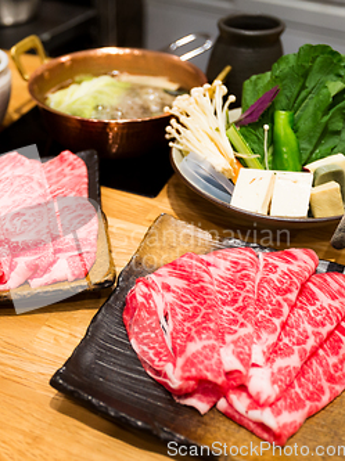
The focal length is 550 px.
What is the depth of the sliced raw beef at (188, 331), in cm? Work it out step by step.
Edges: (189, 253), (215, 391)
True size ≈ 10.7 cm
Size in the image = √((215 − 189)² + (391 − 253)²) = 140 px
Depth = focal length × true size ÷ size in the image = 550 × 10.7 ÷ 140 = 42.0 cm
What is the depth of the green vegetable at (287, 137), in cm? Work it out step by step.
Edges: (285, 110), (287, 171)
True size ≈ 6.2 cm
Size in the image = √((287 − 285)² + (171 − 110)²) = 61 px
Depth = focal length × true size ÷ size in the image = 550 × 6.2 ÷ 61 = 55.9 cm
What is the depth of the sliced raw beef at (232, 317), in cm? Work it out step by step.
Edges: (226, 248), (241, 383)
True size ≈ 10.7 cm
Size in the image = √((241 − 226)² + (383 − 248)²) = 136 px
Depth = focal length × true size ÷ size in the image = 550 × 10.7 ÷ 136 = 43.3 cm
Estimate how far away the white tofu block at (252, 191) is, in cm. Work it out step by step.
Edges: (257, 169), (248, 211)
True size ≈ 4.0 cm
Size in the image = √((257 − 248)² + (211 − 169)²) = 43 px
Depth = focal length × true size ÷ size in the image = 550 × 4.0 ÷ 43 = 51.2 cm
